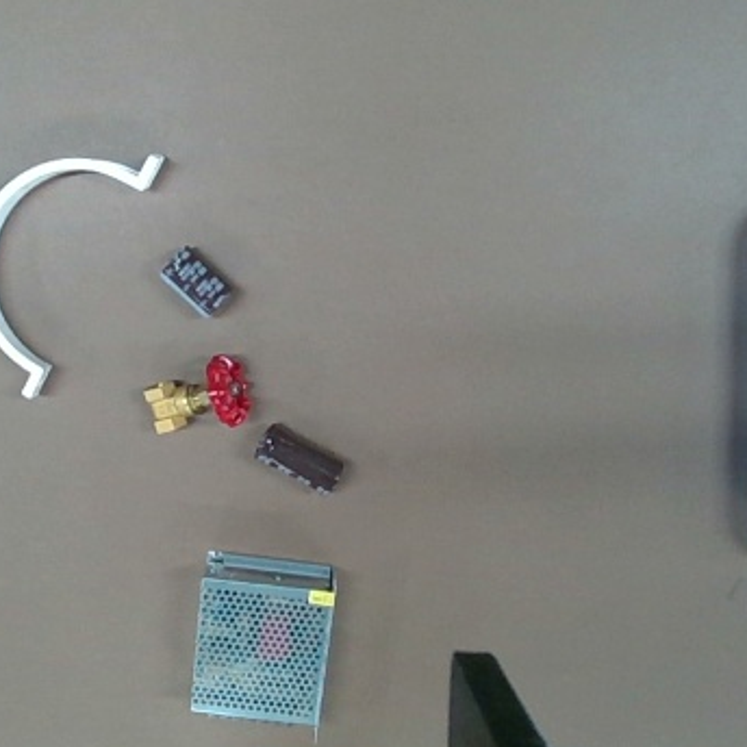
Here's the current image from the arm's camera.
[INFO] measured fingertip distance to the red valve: 42.9 centimeters
